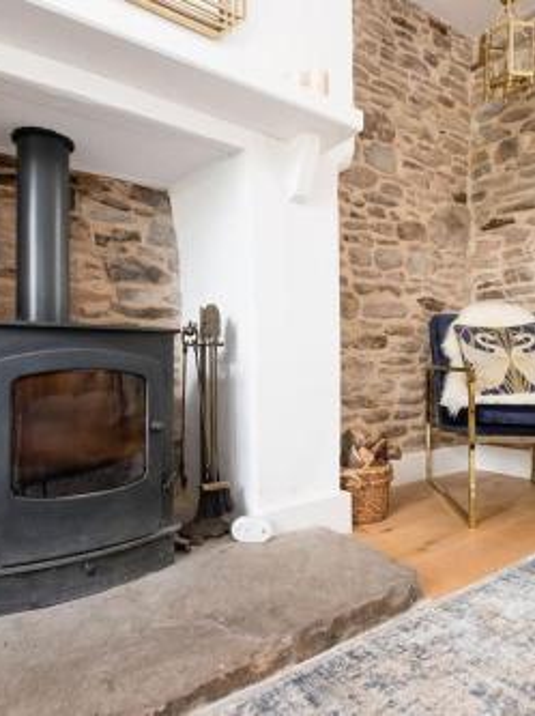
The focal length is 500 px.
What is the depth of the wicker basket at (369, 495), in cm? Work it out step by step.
Edges: (366, 467), (366, 524)
Actual size ≈ 27.2 cm
Size in the image = 524 - 467 = 57 px
Depth = focal length · actual size / size in the image = 500 · 27.2 / 57 = 238.6 cm
